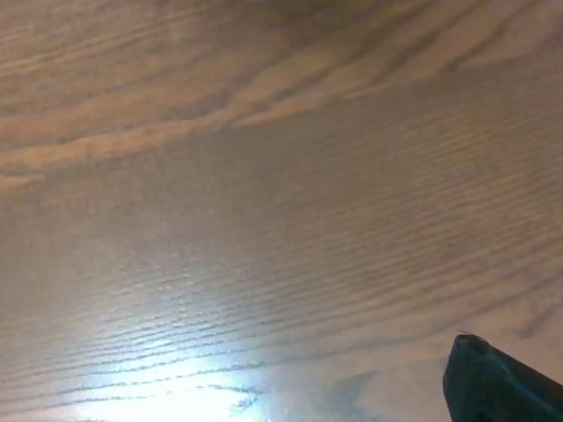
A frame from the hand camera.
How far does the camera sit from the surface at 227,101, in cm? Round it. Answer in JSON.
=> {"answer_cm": 33}
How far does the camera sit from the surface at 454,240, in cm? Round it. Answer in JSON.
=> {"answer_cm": 33}
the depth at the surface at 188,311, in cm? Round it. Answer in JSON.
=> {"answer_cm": 33}
